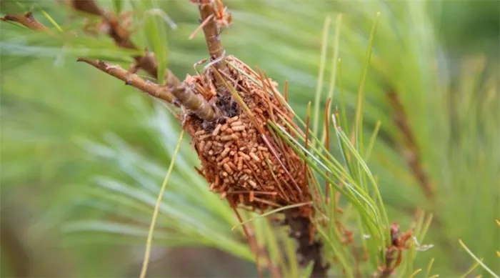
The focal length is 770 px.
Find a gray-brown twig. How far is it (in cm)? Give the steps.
Position in the image: (158, 89)
Endpoints: (81, 58), (216, 113)
Size in pixels = sqrt((216 - 81)^2 + (113 - 58)^2) = 146 px
Physical size ≈ 5.0 cm
Depth = focal length * physical size / size in pixels = 770 * 5.0 / 146 = 26.4 cm
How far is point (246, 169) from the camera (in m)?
0.281
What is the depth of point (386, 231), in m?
0.301
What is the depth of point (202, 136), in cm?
27.9
